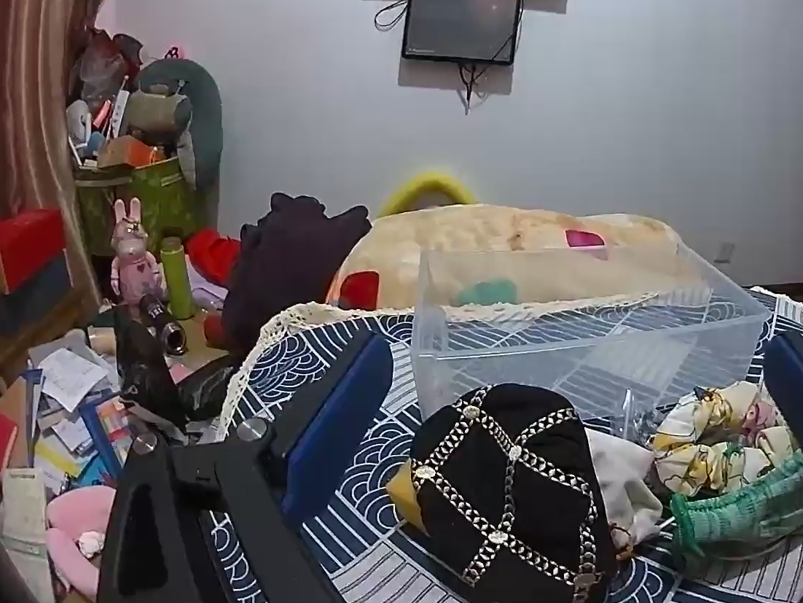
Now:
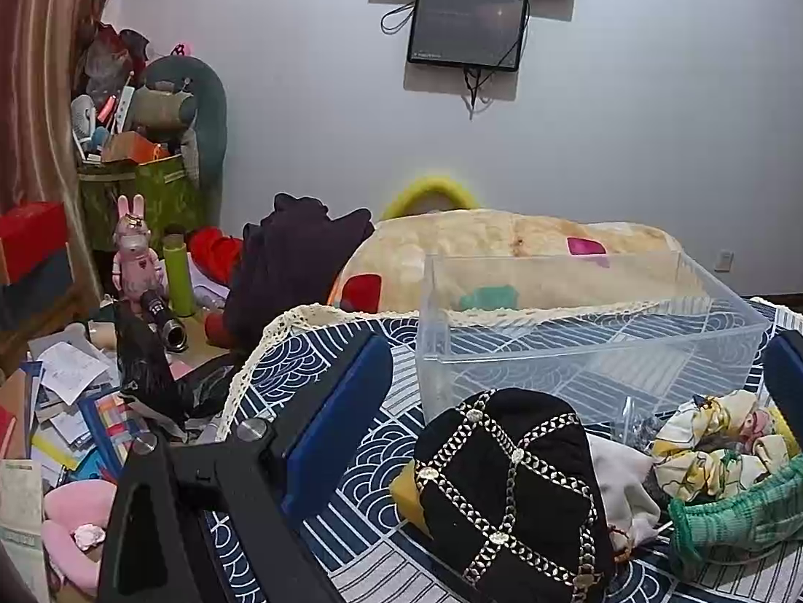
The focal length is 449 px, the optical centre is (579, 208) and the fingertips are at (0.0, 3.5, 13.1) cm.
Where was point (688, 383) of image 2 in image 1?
[688, 375]
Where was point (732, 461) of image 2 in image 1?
[735, 454]
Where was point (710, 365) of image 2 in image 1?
[711, 356]
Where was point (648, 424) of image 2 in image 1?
[648, 418]
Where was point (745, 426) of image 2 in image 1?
[747, 419]
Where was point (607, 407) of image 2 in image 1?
[606, 401]
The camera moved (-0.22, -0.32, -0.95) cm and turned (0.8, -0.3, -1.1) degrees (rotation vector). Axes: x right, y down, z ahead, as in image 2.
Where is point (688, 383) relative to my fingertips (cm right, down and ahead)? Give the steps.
Match in image 1: (688, 375)
Lens distortion: small
Without the rotation = (688, 375) rotated by (-0.8, 0.3, 1.1) degrees = (688, 384)
Shift in y = 384 - 383 = 1 px, too small to triangulate
Depth by eye ≈ 30.4 cm
Right of the camera ≈ 7.9 cm
Down from the camera ≈ 12.8 cm
Offset = (right, down, depth) - fingertips = (7.9, 12.8, 30.4) - (0.0, 3.5, 13.1) = (7.9, 9.3, 17.3) cm
Between the fingers? no
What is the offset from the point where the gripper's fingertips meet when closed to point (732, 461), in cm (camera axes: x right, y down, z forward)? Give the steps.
Match in image 1: (735, 454)
Lens distortion: too large to triangulate
Depth by eye ≈ 21.9 cm
Right of the camera ≈ 8.8 cm
Down from the camera ≈ 14.6 cm
Offset = (right, down, depth) - fingertips = (8.8, 14.6, 21.9) - (0.0, 3.5, 13.1) = (8.8, 11.1, 8.8) cm
Between the fingers? no
